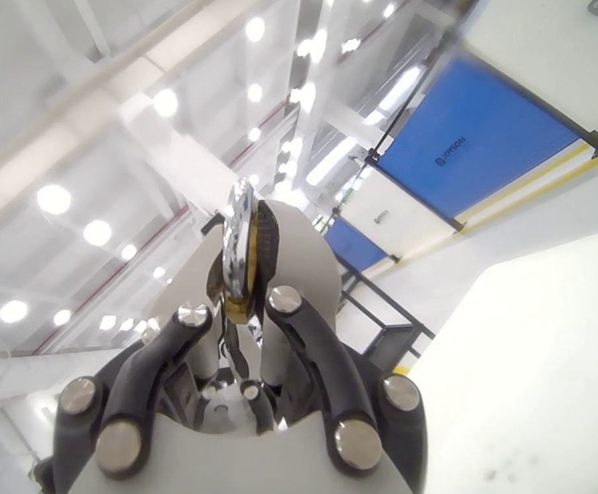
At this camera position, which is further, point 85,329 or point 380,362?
point 85,329

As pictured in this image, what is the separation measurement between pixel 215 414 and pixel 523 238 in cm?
241.2

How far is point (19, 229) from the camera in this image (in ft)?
8.91

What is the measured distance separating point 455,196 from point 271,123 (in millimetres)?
3308

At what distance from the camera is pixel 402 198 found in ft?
10.84

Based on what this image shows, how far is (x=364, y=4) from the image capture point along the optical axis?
172.25 inches

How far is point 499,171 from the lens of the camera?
254.5cm

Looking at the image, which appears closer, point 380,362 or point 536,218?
point 380,362

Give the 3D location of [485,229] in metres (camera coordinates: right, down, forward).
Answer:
(1.478, -0.145, 2.710)

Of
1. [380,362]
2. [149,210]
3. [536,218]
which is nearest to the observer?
[380,362]

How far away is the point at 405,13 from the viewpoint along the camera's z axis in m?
4.99

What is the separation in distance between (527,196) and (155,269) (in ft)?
16.36

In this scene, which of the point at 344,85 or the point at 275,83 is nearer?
the point at 275,83

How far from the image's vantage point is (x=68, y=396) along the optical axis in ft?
0.22

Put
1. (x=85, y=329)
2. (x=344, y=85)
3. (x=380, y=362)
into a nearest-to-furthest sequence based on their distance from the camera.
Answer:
(x=380, y=362) < (x=85, y=329) < (x=344, y=85)

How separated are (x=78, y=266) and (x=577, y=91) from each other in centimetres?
503.7

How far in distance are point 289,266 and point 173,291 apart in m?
0.04

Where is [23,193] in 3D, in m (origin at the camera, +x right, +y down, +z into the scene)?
(-2.132, -0.408, 2.102)

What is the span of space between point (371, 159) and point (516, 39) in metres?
1.49

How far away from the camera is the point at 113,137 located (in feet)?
9.45

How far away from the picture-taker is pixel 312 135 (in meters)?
5.67

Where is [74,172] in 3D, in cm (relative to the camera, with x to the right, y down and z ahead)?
(-225.0, -75.1, 281.5)

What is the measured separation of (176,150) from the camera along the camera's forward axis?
2.78 metres
